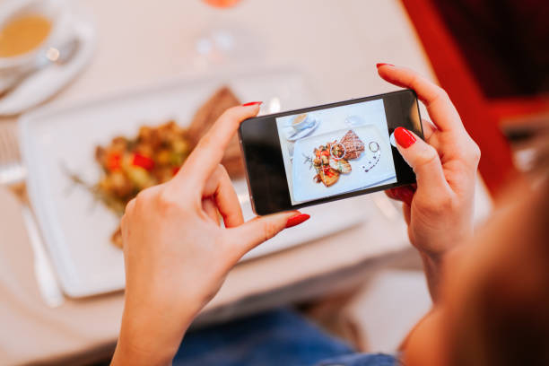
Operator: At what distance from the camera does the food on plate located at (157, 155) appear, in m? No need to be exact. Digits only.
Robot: 0.49
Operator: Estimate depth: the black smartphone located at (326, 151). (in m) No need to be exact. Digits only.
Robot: 0.35
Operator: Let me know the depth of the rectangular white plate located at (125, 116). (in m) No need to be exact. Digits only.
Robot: 0.51
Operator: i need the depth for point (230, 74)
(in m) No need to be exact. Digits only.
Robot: 0.52
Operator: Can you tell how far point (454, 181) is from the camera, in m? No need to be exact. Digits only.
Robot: 0.37
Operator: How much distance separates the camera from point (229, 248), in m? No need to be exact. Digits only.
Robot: 0.34
